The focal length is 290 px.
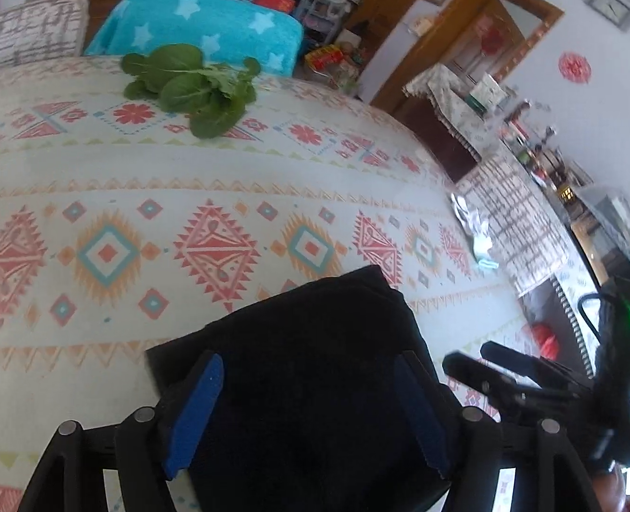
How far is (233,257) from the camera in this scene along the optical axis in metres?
0.236

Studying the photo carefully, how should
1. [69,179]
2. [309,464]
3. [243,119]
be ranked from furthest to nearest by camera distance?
[243,119], [69,179], [309,464]

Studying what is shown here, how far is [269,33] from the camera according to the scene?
1.653 ft

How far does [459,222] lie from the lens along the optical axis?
525mm

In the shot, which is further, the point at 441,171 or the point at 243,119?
the point at 441,171

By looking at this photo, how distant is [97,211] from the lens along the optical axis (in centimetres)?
19.4

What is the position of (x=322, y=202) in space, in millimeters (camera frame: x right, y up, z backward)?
(9, 63, -337)

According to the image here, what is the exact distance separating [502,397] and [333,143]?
41.6cm

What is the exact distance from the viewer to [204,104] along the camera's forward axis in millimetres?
330

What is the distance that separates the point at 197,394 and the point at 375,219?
1.063 ft

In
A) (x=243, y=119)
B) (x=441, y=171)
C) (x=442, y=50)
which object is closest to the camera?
(x=243, y=119)

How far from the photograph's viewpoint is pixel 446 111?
1.460 meters

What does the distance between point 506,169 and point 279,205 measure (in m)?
0.819

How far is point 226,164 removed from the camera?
298mm

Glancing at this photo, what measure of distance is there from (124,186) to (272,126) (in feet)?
0.773

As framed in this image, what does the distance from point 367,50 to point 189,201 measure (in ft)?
11.586

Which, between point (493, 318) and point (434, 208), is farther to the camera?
point (434, 208)

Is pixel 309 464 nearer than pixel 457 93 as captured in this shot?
Yes

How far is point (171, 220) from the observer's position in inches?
8.91

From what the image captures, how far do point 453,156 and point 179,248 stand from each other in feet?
5.430

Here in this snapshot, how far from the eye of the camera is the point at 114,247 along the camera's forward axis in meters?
0.187

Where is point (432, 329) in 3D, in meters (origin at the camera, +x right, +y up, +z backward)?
(0.136, -0.083, -0.307)

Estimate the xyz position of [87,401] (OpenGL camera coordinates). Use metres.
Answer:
(-0.142, -0.087, -0.122)
